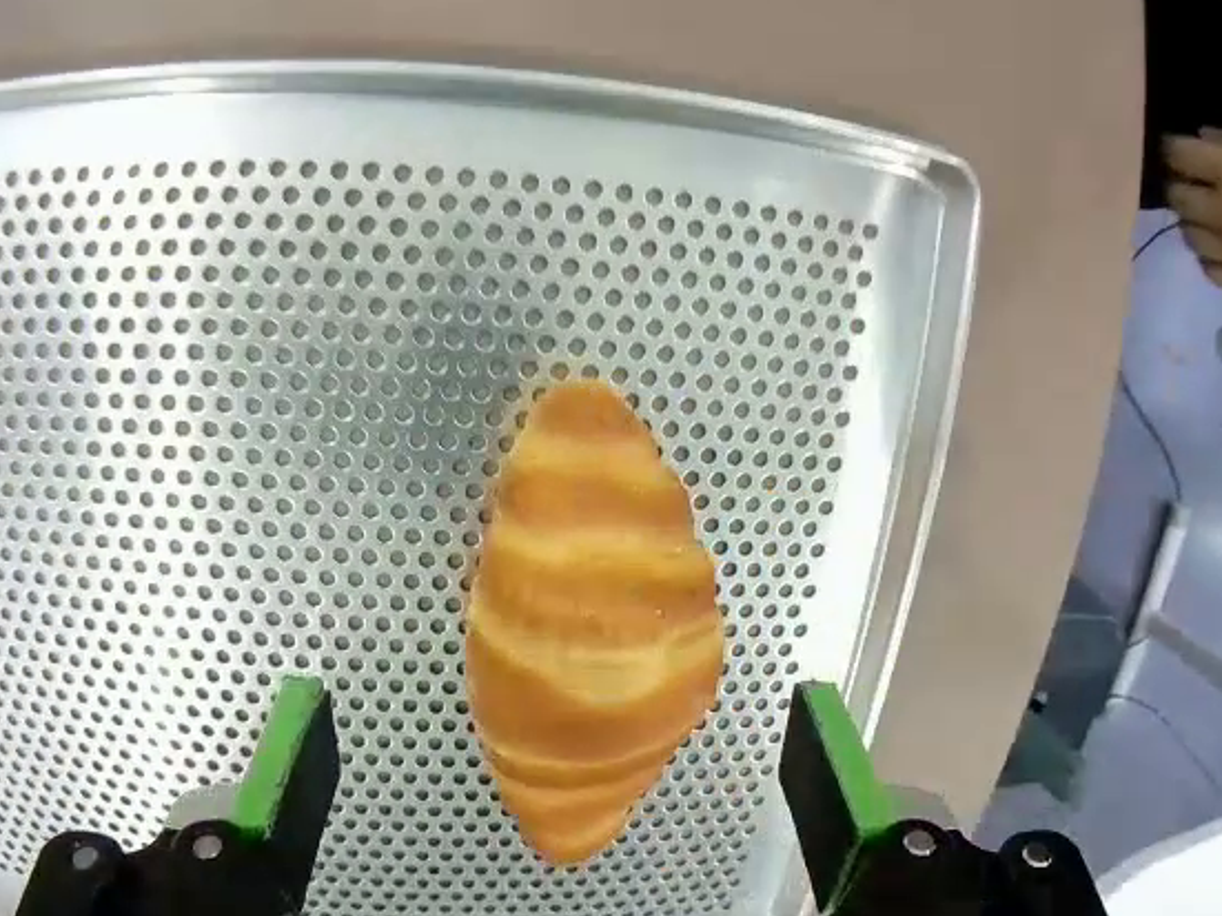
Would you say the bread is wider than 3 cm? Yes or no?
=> yes
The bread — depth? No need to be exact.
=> 18 cm
